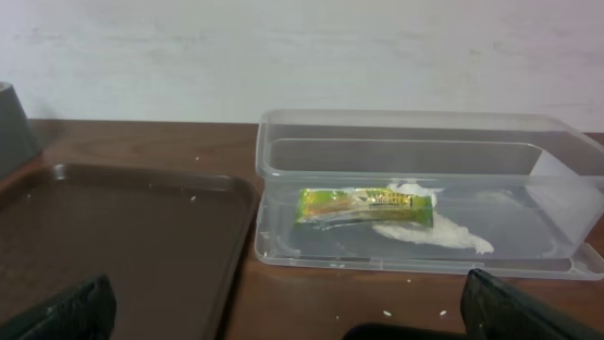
Depth to the point at (x=487, y=286), please. [cm] A rough figure will do. Just the number.
9
Is it the point at (x=344, y=190) or the point at (x=122, y=159) that's closer to the camera?
point at (x=344, y=190)
Does the camera see the point at (x=484, y=145) from a shorter distance than the point at (x=346, y=201)?
No.
I need the actual distance from the point at (x=272, y=193) to the point at (x=484, y=145), not the on-screen one. [cm] A rough figure will do. Just the number.
26
distance camera the point at (x=272, y=193)
[cm] A rough figure will do. Just the number.
31
Let me know the depth of the point at (x=59, y=257). [cm] A rough figure will do. Just the number.
32
